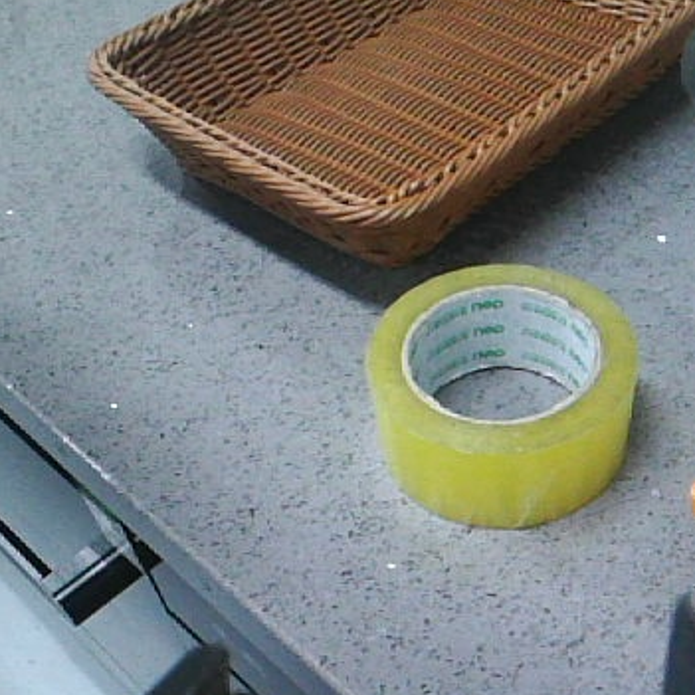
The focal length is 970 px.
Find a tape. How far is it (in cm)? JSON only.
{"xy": [499, 474], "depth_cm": 37.0}
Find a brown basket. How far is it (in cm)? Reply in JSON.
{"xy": [367, 113], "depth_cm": 58.4}
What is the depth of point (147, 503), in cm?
41.5
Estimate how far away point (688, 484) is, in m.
0.41
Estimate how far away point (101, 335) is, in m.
0.49
